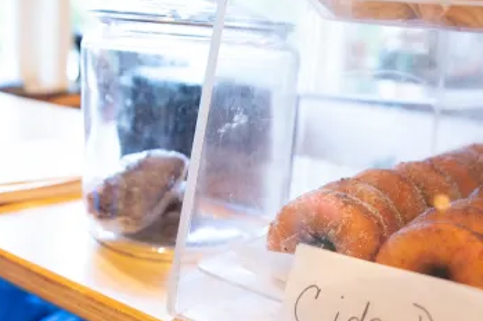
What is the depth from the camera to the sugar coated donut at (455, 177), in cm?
74.0
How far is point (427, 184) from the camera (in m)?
0.70
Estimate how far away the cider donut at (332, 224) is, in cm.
59.6
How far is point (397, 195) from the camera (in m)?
0.67
